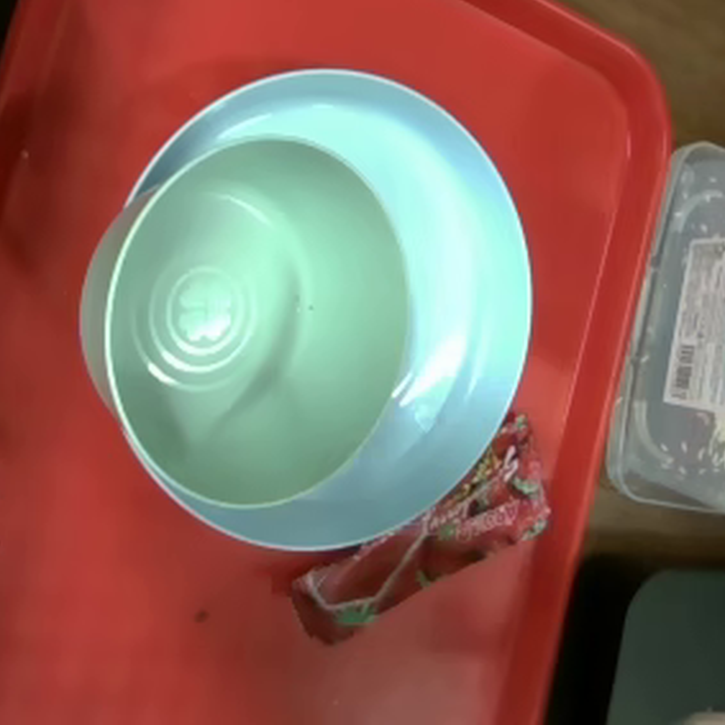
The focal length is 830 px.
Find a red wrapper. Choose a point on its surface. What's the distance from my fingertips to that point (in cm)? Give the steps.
Where the fingertips would meet: pixel (347, 560), depth ≈ 9.5 cm
Red wrapper: pixel (493, 511), depth ≈ 38.0 cm
Ahead = object depth - fingertip depth = 38.0 - 9.5 = 28.5 cm
Right of the fingertips ≈ 6.4 cm
Down from the fingertips ≈ 7.8 cm
Straight-line distance = √(ahead² + right² + down²) = √(28.5² + 6.4² + 7.8²) = 30.2 cm
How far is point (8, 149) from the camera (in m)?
0.28
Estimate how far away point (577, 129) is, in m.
0.40
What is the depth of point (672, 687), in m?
0.44
